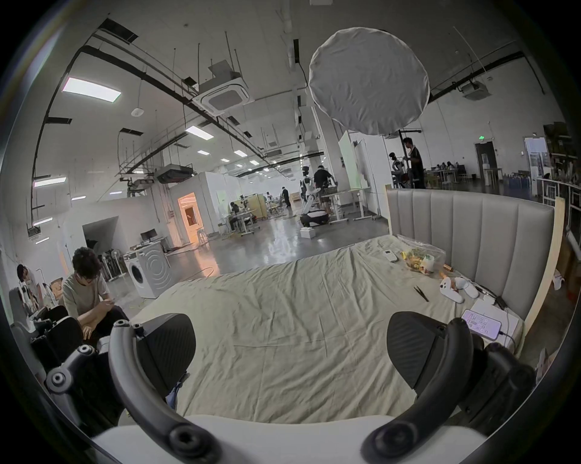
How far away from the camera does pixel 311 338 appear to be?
0.52 meters

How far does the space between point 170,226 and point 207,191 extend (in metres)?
2.44

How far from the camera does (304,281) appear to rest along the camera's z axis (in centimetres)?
92.4

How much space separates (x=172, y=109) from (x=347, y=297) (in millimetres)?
7186

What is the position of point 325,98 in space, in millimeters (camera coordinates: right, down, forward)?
(252, -980, 998)

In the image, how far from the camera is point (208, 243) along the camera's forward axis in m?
6.15

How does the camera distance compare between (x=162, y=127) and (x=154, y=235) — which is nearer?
(x=162, y=127)

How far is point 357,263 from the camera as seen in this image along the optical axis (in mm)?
947

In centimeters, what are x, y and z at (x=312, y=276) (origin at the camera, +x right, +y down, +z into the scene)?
(12.3, 25.4, 96.3)

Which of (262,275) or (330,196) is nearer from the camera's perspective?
(262,275)

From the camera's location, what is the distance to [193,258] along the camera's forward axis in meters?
4.45

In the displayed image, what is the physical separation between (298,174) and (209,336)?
746.5 cm

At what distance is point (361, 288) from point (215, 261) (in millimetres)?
3584

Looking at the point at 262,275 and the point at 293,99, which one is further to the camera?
the point at 293,99

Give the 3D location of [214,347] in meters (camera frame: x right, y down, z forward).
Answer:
(-0.302, 0.459, 0.539)

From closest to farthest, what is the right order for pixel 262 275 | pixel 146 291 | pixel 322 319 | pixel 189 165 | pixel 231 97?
pixel 322 319
pixel 262 275
pixel 146 291
pixel 231 97
pixel 189 165

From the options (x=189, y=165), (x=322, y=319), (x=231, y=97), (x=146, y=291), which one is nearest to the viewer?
(x=322, y=319)

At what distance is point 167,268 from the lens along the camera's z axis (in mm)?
2502

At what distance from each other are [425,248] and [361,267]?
0.40 meters

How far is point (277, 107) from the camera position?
6.37 meters

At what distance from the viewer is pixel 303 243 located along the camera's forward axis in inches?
129.68

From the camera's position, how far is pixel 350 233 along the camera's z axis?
3.06 m

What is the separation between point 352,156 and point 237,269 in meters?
3.66
